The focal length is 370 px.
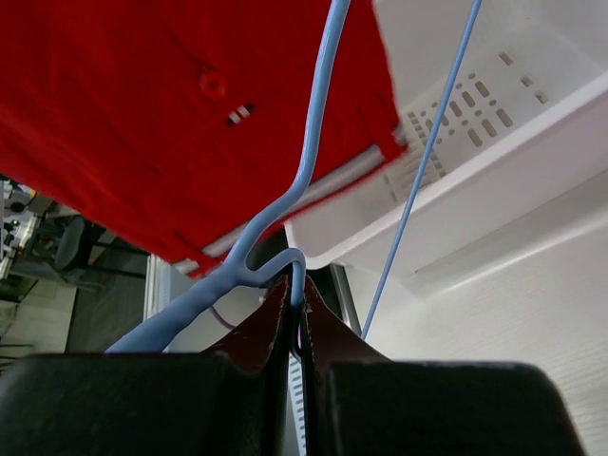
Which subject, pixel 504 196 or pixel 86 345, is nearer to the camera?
pixel 504 196

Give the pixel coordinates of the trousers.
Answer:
[143, 114]

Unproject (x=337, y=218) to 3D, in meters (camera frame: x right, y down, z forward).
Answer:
(0.044, -0.016, 0.483)

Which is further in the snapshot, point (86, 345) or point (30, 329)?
point (30, 329)

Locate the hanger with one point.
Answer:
[306,175]

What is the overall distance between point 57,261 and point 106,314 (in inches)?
48.46

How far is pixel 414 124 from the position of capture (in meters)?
0.51

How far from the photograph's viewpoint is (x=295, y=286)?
12.8 centimetres

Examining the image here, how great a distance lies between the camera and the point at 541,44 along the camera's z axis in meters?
0.42

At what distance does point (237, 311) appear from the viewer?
2.231 ft

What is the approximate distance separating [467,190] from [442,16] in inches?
10.41

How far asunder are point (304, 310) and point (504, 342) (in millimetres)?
345

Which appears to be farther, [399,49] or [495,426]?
[399,49]

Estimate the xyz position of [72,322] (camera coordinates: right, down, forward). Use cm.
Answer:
(-231.3, 91.3, 368.5)

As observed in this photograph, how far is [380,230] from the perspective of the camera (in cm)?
31.6

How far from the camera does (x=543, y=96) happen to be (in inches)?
15.77

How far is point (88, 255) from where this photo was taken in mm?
2092

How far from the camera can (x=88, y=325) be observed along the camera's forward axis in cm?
332.5

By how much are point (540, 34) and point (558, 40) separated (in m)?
0.03
